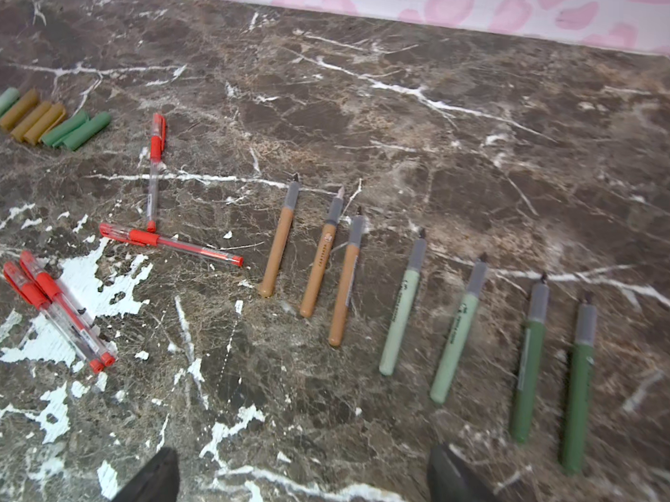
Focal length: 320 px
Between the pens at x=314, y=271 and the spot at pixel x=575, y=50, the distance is 40 centimetres.
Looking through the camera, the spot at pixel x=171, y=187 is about 32 centimetres away.
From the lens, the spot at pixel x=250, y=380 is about 24 centimetres away.
